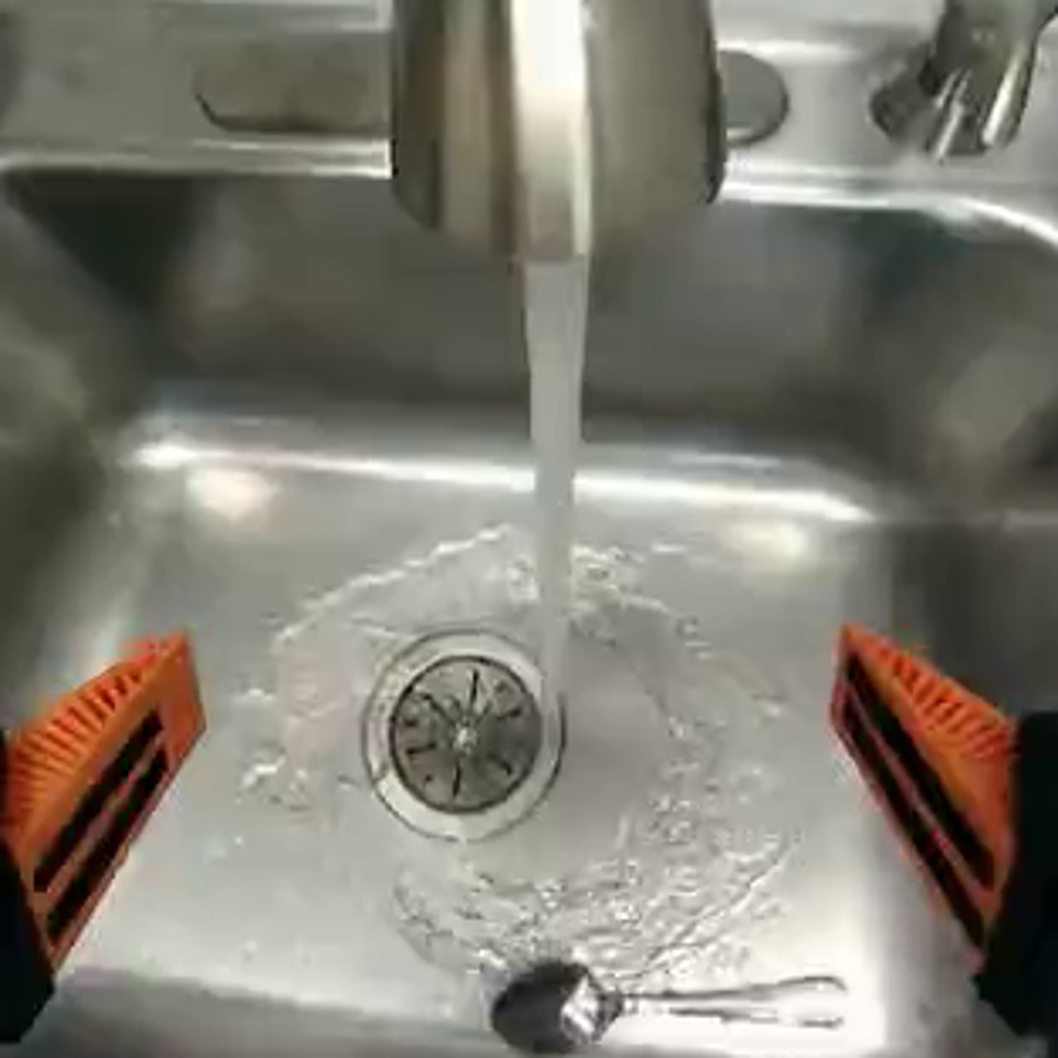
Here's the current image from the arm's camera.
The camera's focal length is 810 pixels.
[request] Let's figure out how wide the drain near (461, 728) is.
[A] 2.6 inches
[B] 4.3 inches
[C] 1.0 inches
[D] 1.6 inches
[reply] B
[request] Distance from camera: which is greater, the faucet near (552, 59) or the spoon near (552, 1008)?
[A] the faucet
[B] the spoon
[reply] B
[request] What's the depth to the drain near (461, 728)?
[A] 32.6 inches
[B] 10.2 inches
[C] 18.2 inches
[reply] C
